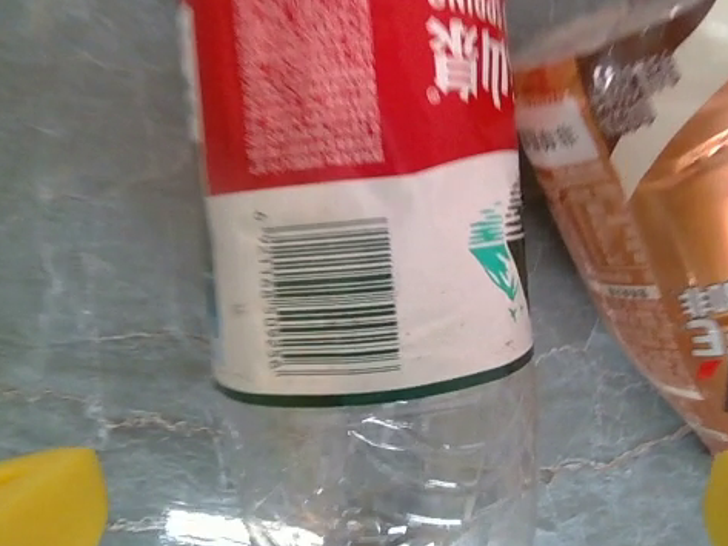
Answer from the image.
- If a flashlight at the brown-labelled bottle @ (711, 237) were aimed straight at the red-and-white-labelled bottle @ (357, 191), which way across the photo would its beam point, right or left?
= left
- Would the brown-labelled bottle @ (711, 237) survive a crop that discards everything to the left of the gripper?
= yes
